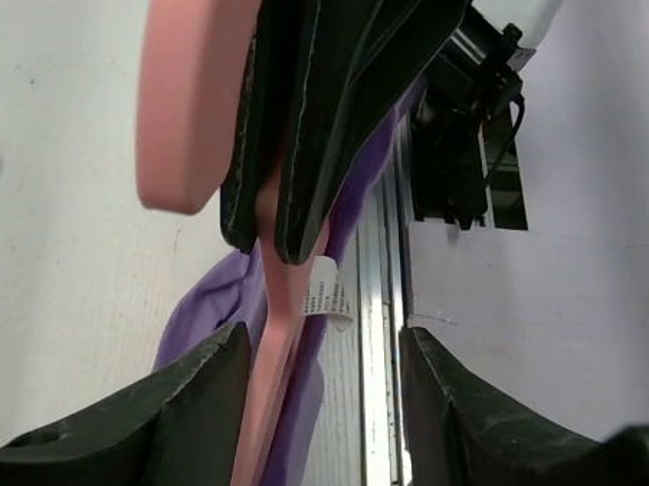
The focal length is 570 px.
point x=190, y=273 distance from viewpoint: 48 centimeters
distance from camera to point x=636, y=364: 50 centimeters
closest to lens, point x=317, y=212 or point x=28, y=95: point x=317, y=212
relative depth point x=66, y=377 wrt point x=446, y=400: 34 centimeters
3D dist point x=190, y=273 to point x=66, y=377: 12 centimeters
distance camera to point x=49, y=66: 54 centimeters
